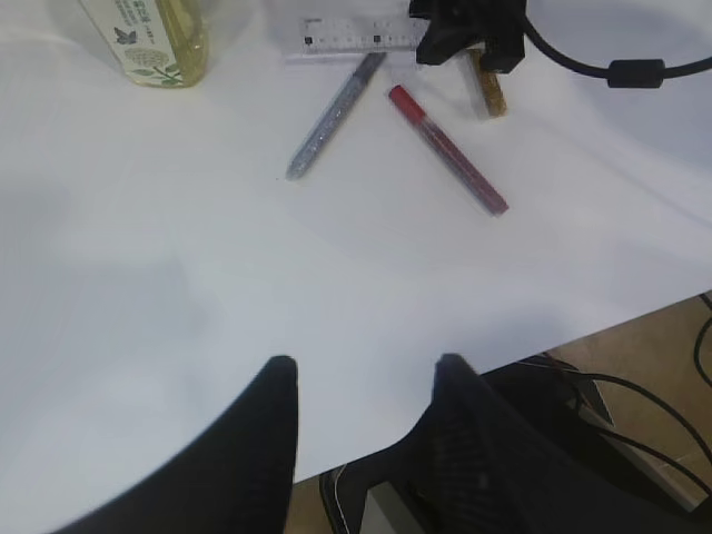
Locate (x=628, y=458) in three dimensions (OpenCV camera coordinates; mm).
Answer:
(335, 260, 683)

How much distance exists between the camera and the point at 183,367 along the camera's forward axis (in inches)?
15.23

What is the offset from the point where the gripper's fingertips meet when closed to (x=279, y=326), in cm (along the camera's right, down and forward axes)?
(-5.8, 2.5, 27.8)

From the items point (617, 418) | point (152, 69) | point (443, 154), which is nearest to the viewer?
point (152, 69)

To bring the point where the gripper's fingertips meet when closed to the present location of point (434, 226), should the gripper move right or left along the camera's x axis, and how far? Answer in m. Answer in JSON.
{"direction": "right", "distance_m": 0.058}

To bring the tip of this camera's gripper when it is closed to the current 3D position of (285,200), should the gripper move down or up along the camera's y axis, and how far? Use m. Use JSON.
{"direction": "up", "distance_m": 0.068}

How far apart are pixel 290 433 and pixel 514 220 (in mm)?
355

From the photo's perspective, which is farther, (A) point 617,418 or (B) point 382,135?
(A) point 617,418

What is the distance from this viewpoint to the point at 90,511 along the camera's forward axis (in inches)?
14.39

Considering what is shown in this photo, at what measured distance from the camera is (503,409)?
9.3cm

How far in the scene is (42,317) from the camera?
0.384m

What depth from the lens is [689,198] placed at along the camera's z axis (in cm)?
44.8

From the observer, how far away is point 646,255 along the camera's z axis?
0.436 metres

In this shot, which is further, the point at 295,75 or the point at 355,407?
the point at 295,75

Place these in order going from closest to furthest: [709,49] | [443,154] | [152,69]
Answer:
[152,69] < [443,154] < [709,49]

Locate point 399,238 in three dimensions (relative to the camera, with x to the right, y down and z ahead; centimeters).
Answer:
(3.3, -0.8, 41.9)

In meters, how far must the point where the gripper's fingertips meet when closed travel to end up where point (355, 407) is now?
0.286

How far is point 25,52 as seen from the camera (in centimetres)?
41.8

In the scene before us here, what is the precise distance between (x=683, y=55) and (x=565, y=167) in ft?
0.494

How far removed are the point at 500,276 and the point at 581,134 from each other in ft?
0.453

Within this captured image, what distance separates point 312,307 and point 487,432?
0.322m

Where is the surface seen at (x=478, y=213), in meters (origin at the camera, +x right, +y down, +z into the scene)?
(0.096, -0.028, 0.429)

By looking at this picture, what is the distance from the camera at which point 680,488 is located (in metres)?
0.614

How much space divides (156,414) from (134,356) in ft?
0.141

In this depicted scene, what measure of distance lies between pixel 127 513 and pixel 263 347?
1.098ft

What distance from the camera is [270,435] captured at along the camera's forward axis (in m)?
0.090

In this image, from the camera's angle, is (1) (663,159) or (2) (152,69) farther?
(1) (663,159)
